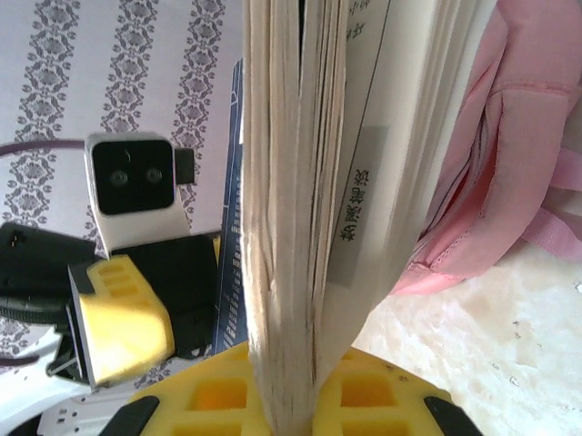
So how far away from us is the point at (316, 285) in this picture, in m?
That's 0.073 m.
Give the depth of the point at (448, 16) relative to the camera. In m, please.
The point at (448, 16) sits about 0.067 m away.
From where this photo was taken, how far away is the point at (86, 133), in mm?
The point at (86, 133) sits about 697 mm away.
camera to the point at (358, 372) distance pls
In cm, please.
The point at (358, 372) sits about 7.2 cm away.
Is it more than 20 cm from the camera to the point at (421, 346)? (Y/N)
Y.
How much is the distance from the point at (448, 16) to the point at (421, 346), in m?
0.325 m or so.
